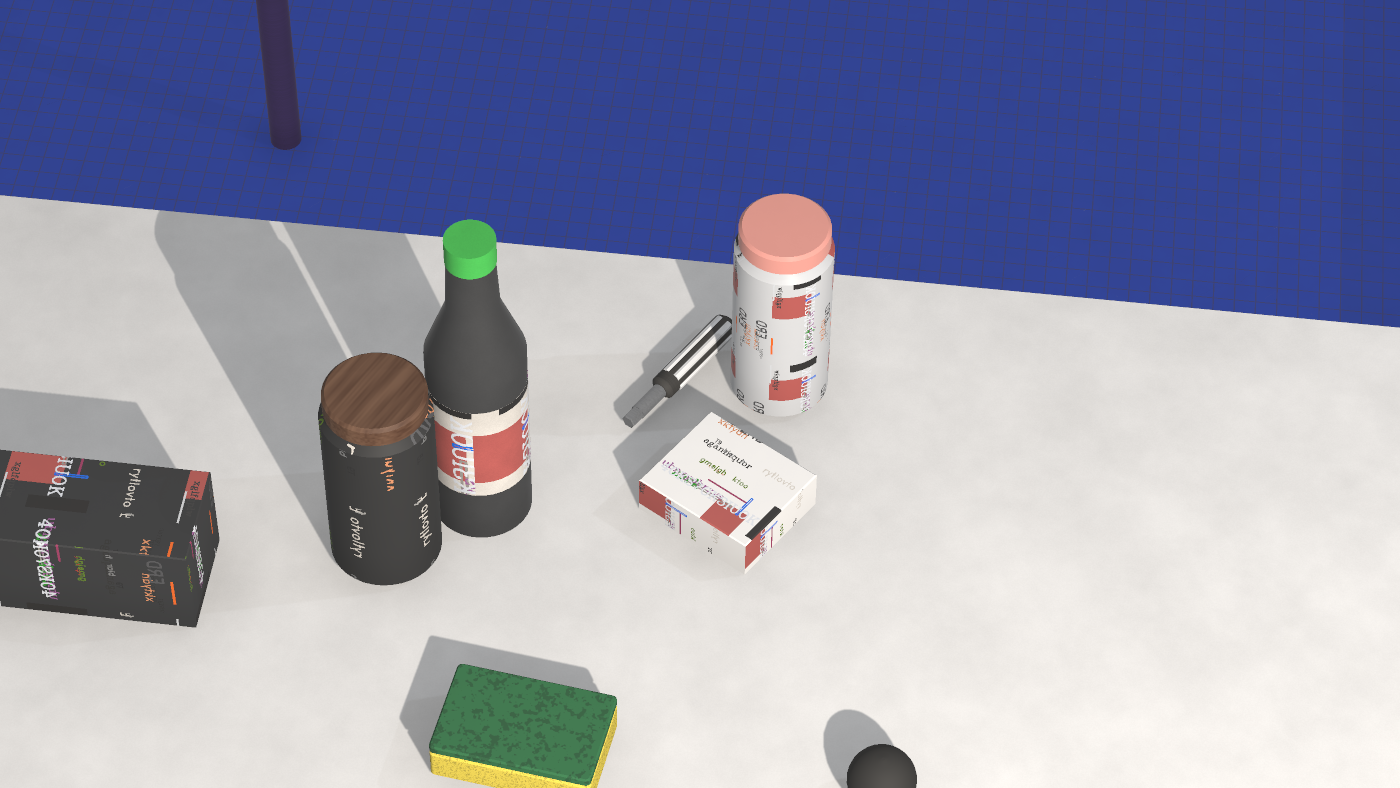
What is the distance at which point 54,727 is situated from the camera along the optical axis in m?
2.212

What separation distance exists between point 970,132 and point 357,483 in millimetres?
1389

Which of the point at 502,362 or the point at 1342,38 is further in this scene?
the point at 1342,38

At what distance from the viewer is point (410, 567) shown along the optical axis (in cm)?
226.8

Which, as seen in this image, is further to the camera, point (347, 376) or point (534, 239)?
point (534, 239)

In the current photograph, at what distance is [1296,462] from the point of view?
235.1 cm

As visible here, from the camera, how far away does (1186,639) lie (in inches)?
89.07

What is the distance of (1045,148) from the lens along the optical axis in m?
3.477

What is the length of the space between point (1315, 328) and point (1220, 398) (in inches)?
3.45

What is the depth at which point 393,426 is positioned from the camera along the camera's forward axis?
7.132 feet

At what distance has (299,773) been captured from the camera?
2.193 meters

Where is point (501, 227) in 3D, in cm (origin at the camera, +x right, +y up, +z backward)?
(-17.6, 14.8, -340.6)

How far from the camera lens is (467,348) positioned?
86.16 inches

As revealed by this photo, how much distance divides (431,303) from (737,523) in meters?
0.278

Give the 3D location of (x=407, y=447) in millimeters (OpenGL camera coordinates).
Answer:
(-167, -30, -2188)

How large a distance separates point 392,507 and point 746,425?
25.7 centimetres

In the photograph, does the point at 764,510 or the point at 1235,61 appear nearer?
the point at 764,510
